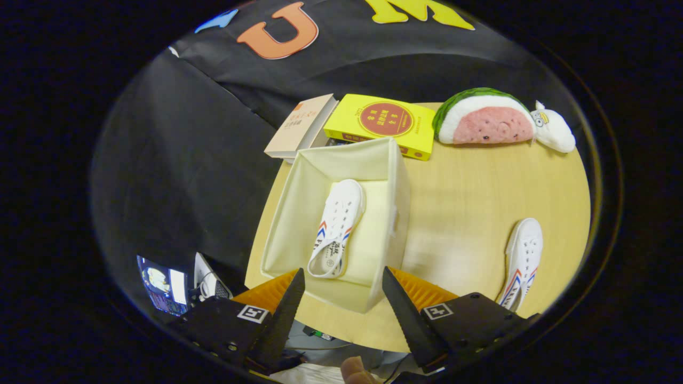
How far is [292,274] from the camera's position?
0.416 ft

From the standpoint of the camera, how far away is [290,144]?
424 mm

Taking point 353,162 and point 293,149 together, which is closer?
point 353,162

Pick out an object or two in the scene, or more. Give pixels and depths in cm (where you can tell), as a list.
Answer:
- round wooden table (470, 192): 28.6 cm
- watermelon plush (483, 117)
- cream fabric storage box (397, 175): 21.8 cm

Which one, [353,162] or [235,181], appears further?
[235,181]

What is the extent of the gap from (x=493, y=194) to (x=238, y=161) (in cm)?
99.9

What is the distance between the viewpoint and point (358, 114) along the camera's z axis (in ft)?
1.274

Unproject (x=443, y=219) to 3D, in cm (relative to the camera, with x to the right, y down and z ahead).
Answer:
(18.9, 5.2, 29.4)

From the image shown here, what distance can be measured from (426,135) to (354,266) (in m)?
0.370

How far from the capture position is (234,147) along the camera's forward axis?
2.278 ft

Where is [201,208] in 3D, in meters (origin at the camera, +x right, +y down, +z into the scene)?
(-0.750, 0.075, 0.647)

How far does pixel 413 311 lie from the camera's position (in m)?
0.070

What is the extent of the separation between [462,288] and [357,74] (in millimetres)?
750

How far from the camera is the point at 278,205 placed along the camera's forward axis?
0.920ft

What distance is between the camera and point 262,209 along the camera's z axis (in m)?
0.918

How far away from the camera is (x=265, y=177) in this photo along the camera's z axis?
878mm

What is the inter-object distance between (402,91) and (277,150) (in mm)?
489

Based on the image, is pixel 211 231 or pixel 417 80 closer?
pixel 417 80
